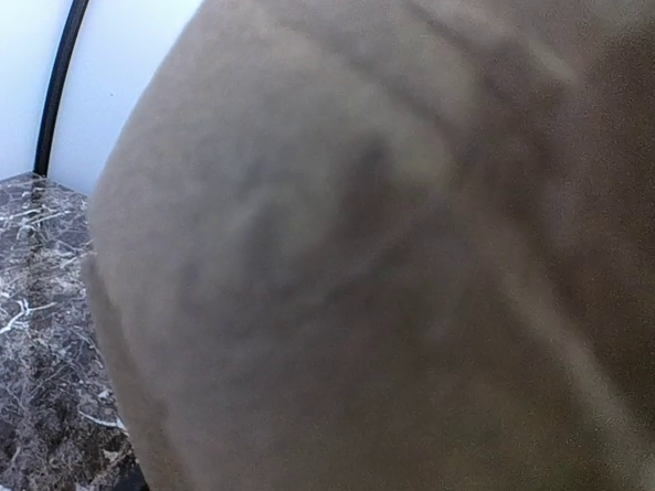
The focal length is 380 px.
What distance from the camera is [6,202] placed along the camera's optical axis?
0.559 meters

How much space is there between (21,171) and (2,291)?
0.534 meters

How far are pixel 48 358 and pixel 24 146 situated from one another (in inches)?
26.23

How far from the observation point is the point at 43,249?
50.3 centimetres

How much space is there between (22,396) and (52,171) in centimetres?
75.5

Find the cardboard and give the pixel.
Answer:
(257,294)

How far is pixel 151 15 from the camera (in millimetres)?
679

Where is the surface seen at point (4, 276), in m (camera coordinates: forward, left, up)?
(0.406, 0.464, -0.043)

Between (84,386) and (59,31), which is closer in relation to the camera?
(84,386)

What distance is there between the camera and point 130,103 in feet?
2.454

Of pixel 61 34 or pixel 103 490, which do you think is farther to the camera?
pixel 61 34

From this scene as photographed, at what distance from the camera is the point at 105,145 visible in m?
0.782

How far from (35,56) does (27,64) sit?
0.030 m

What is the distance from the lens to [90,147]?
0.783 m

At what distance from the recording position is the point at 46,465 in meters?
0.236

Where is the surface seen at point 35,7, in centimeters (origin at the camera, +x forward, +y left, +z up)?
(53.1, 62.3, 52.2)

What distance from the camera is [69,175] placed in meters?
0.808

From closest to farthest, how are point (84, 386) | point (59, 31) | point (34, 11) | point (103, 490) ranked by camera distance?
point (103, 490) < point (84, 386) < point (34, 11) < point (59, 31)
